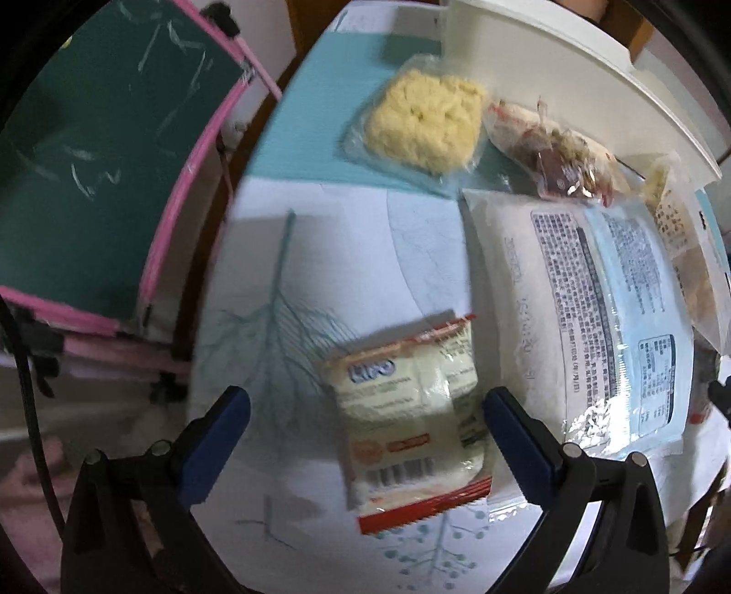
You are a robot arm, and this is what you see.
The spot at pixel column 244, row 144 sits 0.857 m from the camera.
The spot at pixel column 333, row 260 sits 0.127 m from the camera.
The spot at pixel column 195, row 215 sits 0.726 m from the camera.
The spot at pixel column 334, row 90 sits 0.152 m from the camera.
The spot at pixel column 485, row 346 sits 0.118 m from the camera.
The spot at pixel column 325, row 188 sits 0.135 m from the camera.
